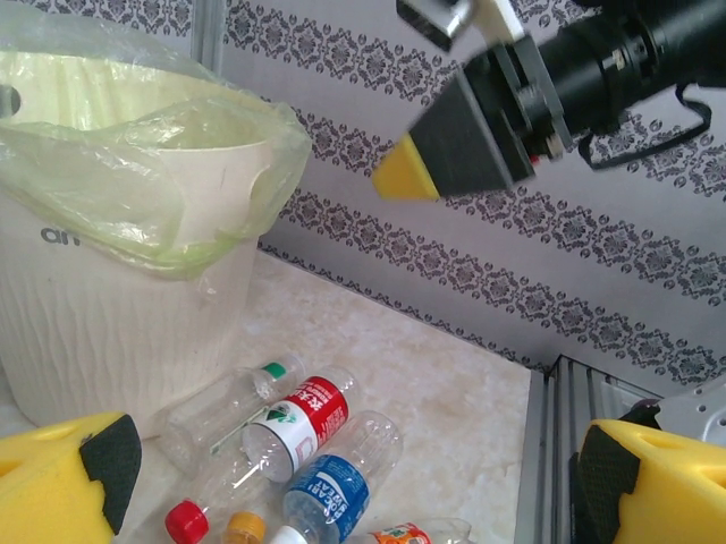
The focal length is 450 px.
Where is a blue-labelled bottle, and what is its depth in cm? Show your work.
Location: (326, 501)
Endpoints: (308, 467), (367, 505)
Apparent size = √((367 − 308)² + (505 − 467)²) = 70 px
Real size ≈ 5.9 cm
Depth = focal length × real size / apparent size = 450 × 5.9 / 70 = 37.9 cm
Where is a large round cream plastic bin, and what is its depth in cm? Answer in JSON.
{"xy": [102, 334], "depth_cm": 33.9}
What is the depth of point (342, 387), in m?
0.467
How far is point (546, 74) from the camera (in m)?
0.206
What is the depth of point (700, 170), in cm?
55.5
